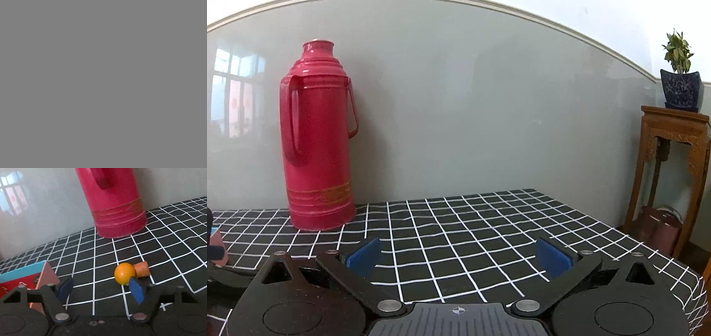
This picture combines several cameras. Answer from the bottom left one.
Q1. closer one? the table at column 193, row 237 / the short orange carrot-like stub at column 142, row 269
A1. short orange carrot-like stub

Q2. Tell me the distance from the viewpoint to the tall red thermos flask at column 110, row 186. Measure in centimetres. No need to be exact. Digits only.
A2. 26

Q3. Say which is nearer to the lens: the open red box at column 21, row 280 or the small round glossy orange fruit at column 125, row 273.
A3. small round glossy orange fruit

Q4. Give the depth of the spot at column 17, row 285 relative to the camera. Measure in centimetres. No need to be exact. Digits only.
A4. 24

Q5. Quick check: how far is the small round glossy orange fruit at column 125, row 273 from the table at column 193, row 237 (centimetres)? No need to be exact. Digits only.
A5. 18

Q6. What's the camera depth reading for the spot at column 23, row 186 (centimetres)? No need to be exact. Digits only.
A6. 37

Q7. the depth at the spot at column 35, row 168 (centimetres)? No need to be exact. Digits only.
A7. 34

